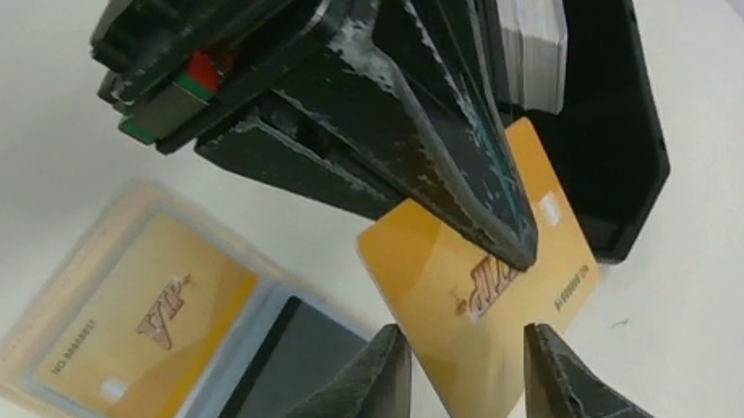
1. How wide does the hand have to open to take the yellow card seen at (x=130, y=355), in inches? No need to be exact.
2 in.
